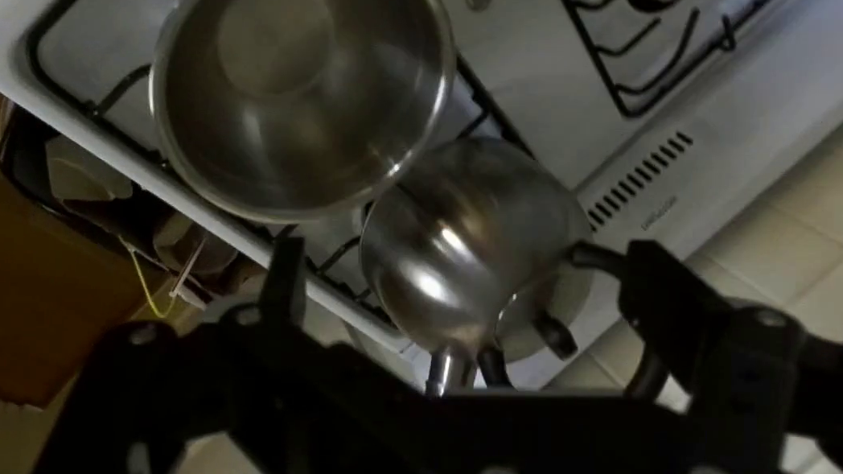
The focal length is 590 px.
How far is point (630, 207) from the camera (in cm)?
60.4
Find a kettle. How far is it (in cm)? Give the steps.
Pixel: (466, 224)
Endpoints: (388, 314), (581, 206)
Span in the image = √((581 - 388)² + (314 - 206)²) = 221 px
Actual span ≈ 17.9 cm
Depth = focal length · actual span / span in the image = 590 · 17.9 / 221 = 47.8 cm
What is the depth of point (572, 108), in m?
0.575
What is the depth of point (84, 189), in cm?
67.8
